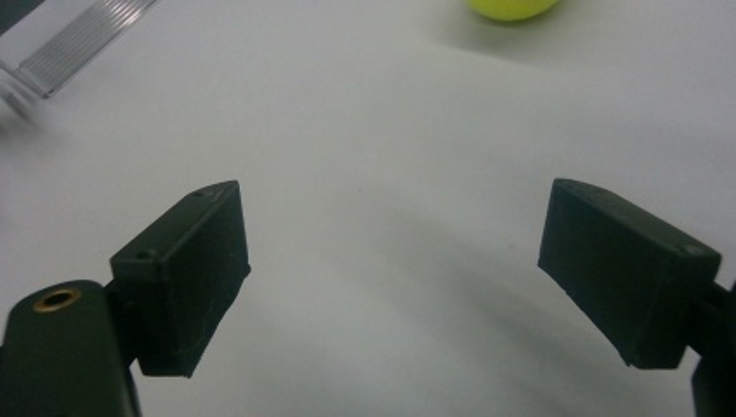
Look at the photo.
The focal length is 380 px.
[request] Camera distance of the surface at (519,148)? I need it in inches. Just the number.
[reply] 6.4
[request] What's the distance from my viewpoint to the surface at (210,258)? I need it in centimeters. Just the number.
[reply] 7.9
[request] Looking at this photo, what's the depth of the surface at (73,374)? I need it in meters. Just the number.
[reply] 0.049
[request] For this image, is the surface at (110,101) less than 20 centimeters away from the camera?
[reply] No.
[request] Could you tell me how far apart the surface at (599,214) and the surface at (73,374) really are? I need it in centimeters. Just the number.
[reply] 9.4
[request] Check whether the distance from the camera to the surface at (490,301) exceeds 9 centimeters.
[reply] Yes.
